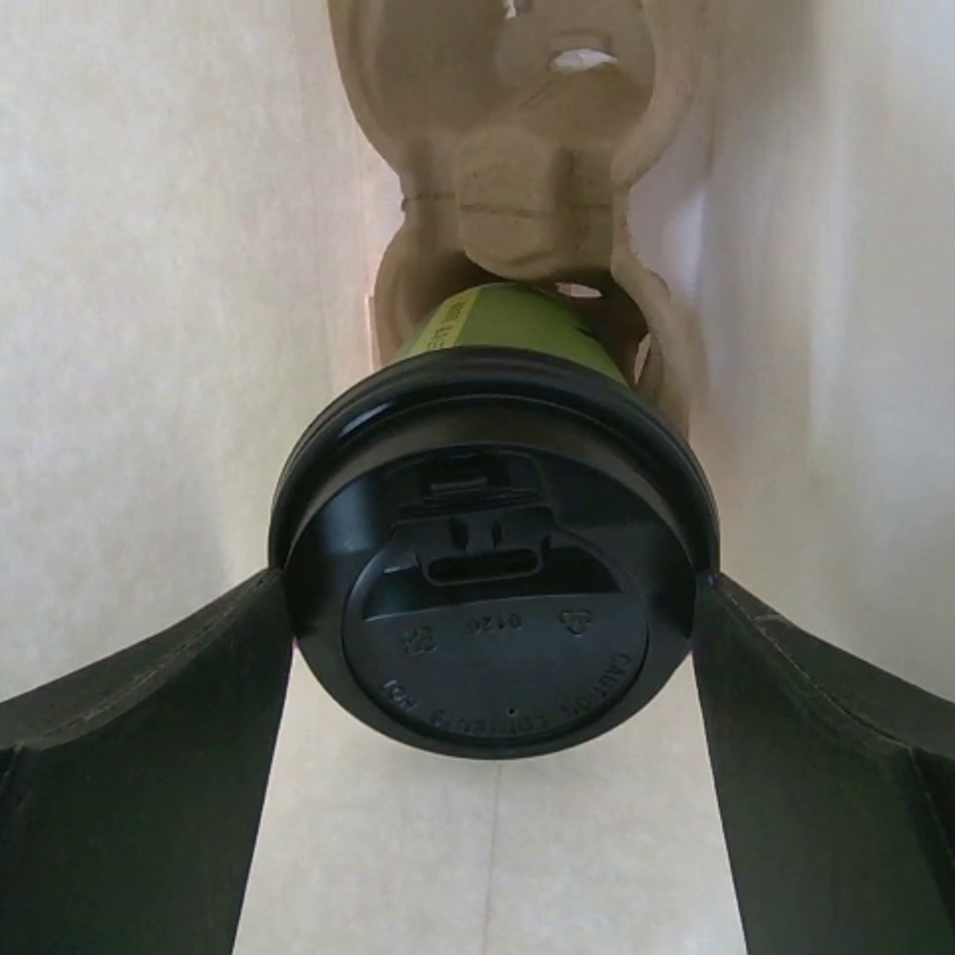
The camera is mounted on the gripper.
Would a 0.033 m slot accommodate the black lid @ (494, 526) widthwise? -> no
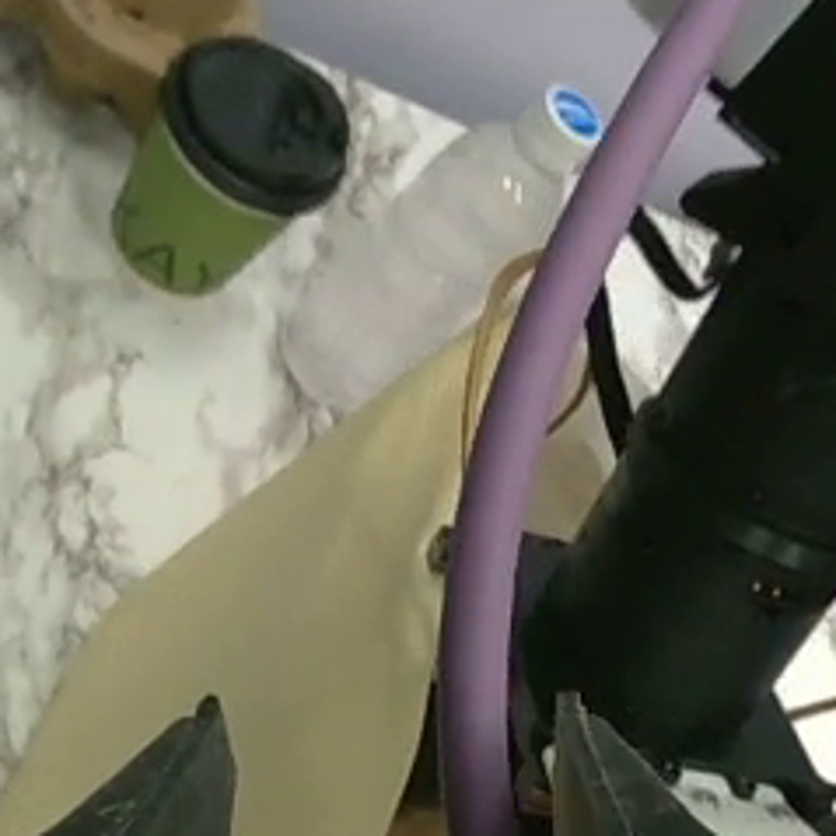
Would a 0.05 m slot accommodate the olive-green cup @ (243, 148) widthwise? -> no
